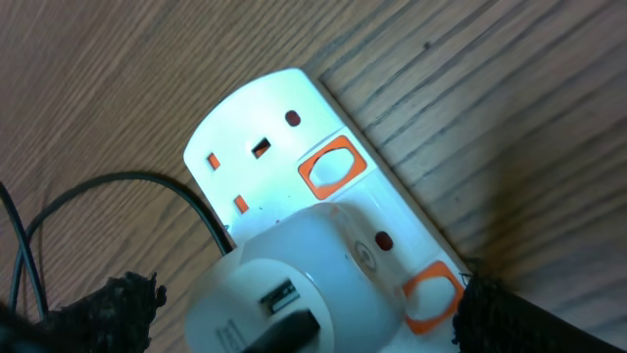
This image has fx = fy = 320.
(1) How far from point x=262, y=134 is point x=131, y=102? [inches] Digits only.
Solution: 4.4
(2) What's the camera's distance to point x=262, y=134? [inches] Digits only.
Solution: 4.9
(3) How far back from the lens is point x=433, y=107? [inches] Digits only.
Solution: 4.8
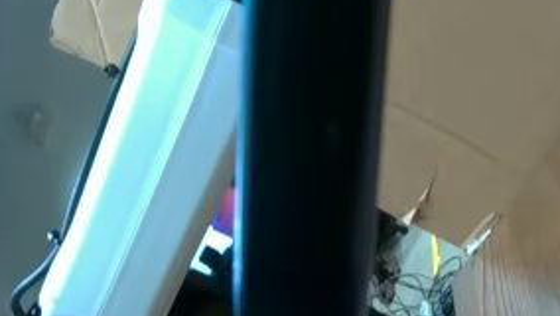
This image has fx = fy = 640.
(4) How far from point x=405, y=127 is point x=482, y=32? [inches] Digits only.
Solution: 6.5
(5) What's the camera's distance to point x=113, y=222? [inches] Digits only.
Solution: 10.6
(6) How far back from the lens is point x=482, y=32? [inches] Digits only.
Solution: 32.0
